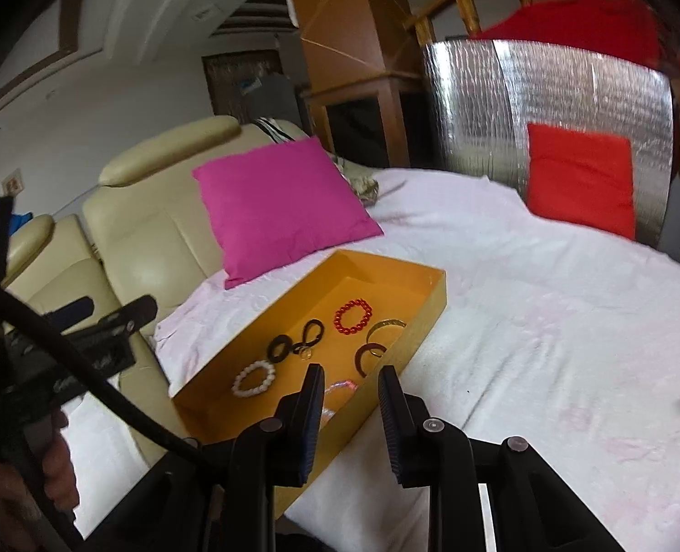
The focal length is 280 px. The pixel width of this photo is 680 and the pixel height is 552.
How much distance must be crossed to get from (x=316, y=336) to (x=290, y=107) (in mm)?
4709

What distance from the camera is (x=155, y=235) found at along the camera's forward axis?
0.62 meters

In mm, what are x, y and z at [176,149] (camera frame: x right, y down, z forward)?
(-517, -412, 713)

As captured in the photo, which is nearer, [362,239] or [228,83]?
[362,239]

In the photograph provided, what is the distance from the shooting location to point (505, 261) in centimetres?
46.7

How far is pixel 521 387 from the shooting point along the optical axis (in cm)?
25.1

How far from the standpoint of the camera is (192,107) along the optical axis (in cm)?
332.2

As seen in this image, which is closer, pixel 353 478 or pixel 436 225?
pixel 353 478

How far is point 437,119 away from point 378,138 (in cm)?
27.4

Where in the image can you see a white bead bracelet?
(253, 378)

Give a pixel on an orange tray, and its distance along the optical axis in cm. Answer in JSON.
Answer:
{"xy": [434, 297], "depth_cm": 34.0}

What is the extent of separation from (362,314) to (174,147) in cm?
78.6

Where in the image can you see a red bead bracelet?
(354, 316)

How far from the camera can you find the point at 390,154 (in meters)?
1.02

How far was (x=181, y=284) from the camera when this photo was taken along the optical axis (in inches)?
24.42

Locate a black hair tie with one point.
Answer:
[280,348]

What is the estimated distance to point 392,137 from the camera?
95.9 centimetres

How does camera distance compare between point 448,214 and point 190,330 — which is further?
point 448,214

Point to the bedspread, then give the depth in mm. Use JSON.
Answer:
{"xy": [548, 342], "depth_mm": 289}

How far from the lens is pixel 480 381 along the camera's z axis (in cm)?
27.8

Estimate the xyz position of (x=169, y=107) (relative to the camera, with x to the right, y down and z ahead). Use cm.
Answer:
(-255.2, -259.0, 304.7)

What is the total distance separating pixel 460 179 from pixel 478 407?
668 mm
